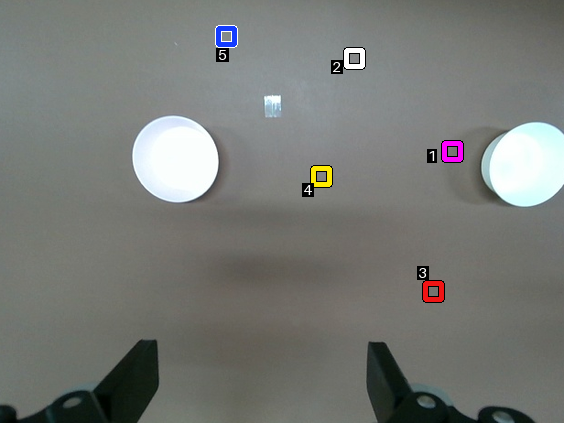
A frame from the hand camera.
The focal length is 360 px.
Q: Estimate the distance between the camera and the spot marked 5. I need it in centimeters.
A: 50.5 cm.
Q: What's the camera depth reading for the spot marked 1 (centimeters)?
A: 53.9 cm.
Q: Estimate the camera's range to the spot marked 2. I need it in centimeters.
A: 51.1 cm.
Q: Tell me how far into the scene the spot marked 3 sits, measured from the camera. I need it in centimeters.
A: 58.3 cm.
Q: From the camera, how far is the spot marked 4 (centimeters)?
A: 54.6 cm.
